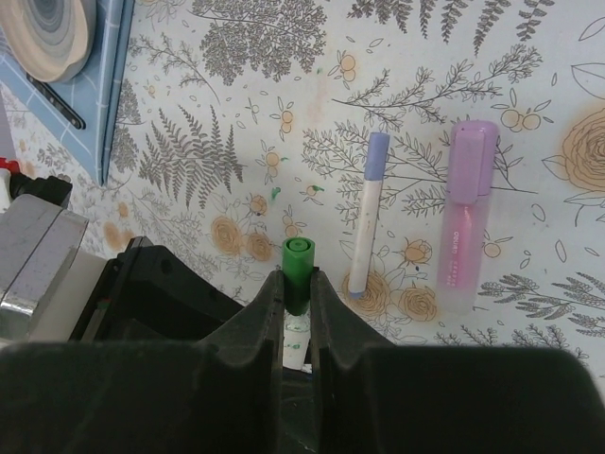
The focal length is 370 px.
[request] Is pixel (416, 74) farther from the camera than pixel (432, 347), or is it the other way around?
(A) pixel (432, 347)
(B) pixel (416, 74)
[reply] B
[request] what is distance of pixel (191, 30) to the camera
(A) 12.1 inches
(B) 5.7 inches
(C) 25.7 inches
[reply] A
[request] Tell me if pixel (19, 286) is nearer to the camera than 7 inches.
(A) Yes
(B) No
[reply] A
